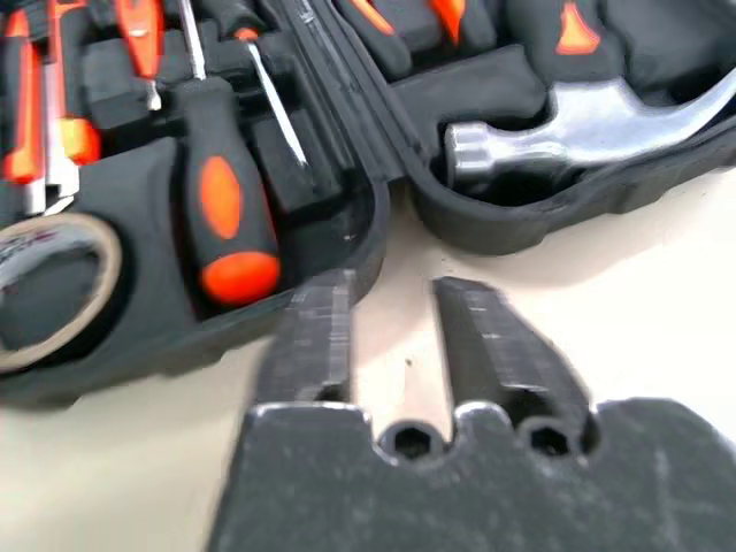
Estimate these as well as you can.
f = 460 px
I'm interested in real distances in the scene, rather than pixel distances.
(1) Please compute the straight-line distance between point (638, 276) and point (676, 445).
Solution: 105 millimeters
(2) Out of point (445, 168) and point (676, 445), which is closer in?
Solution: point (676, 445)
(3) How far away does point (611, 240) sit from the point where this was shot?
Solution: 154 millimeters
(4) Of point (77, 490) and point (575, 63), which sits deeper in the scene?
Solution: point (575, 63)
